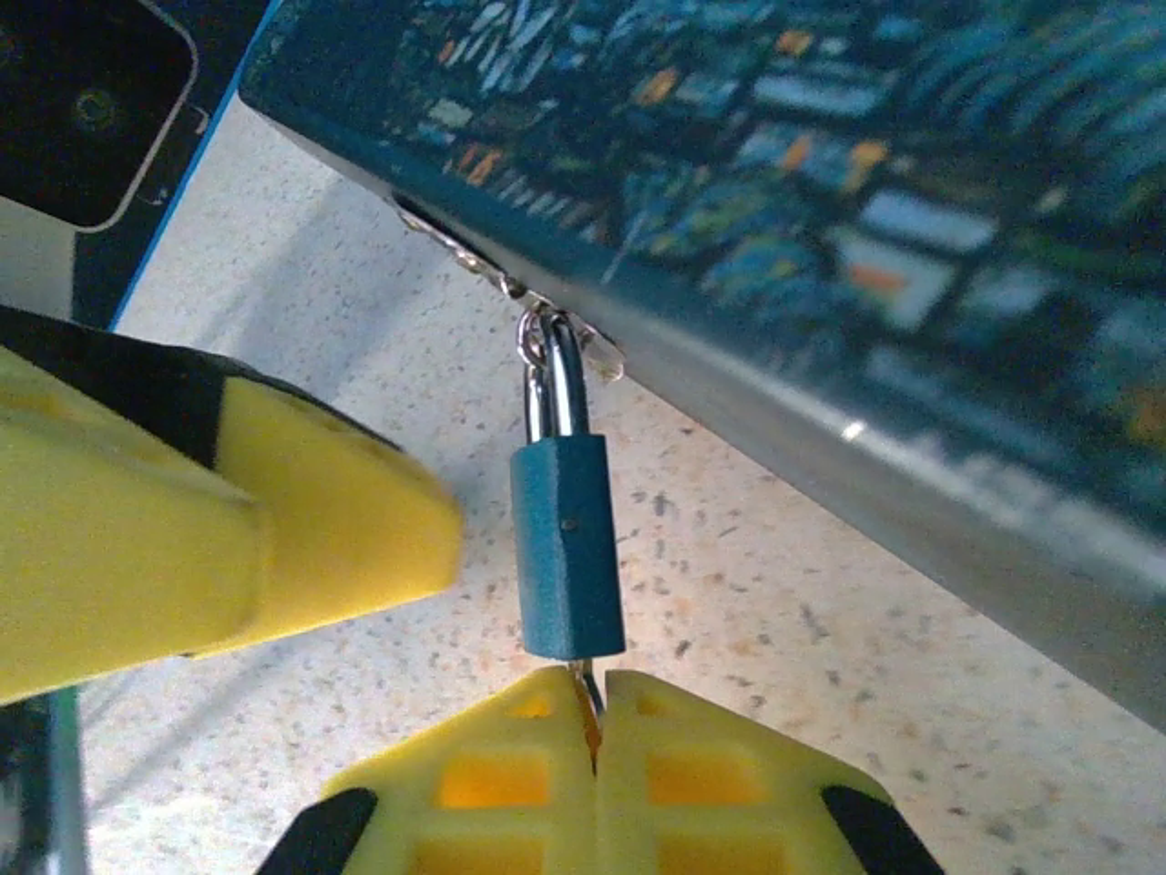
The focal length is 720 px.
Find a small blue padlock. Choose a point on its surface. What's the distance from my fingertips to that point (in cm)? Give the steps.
Where the fingertips would meet: at (596, 709), depth ~ 9.3 cm
Small blue padlock: at (560, 483), depth ~ 8.0 cm
Forward = object depth - fingertip depth = 8.0 - 9.3 = -1.3 cm
Right of the fingertips ~ -0.4 cm
Down from the fingertips ~ -3.0 cm
Total distance = sqrt(forward**2 + right**2 + down**2) = sqrt((-1.3)**2 + (-0.4)**2 + (-3.0)**2) = 3.3 cm
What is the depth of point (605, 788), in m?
0.063
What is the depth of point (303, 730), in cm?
21.0
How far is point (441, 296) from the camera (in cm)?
23.1
